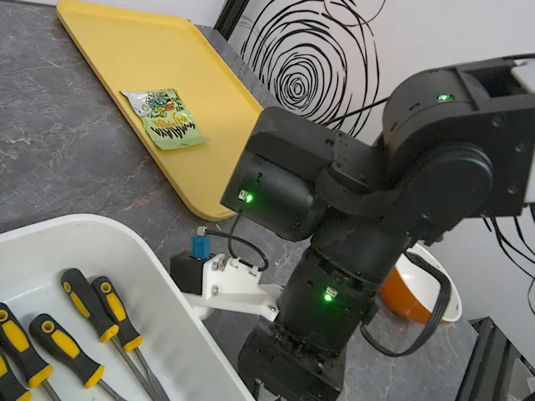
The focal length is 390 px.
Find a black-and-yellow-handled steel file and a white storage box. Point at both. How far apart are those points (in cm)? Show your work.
Black-and-yellow-handled steel file: at (48, 332), depth ~ 27.6 cm
White storage box: at (9, 267), depth ~ 27.1 cm
Gap in the image plane ~ 5.0 cm
Depth gap = 27.6 - 27.1 = 0.5 cm
Total distance = sqrt(gap in the image plane**2 + depth gap**2) = sqrt(5.0**2 + 0.5**2) = 5.0 cm
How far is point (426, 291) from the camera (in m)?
0.540
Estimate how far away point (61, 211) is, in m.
0.363
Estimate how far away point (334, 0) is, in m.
0.714
